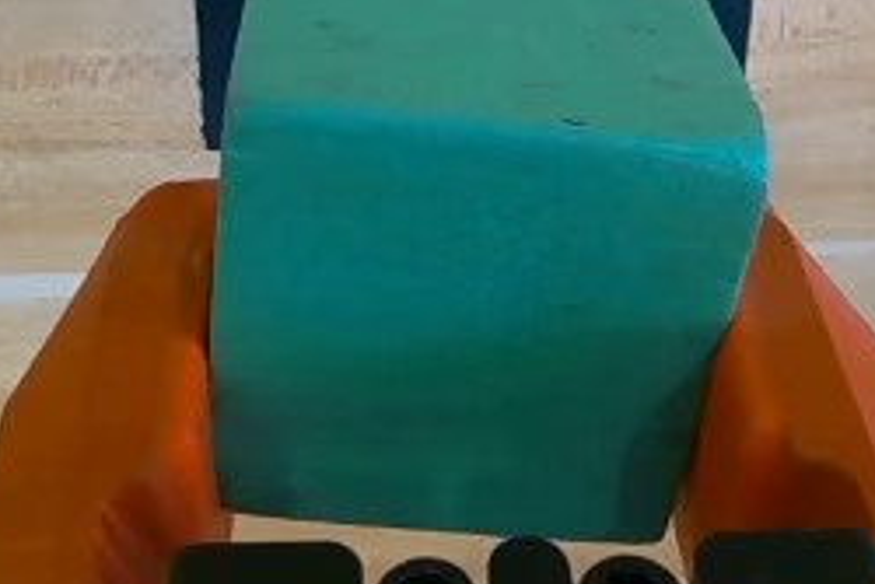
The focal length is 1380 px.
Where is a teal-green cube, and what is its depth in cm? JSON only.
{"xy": [498, 138], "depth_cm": 10.3}
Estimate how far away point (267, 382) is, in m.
0.115
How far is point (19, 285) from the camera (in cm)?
28.1
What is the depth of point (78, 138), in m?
0.265
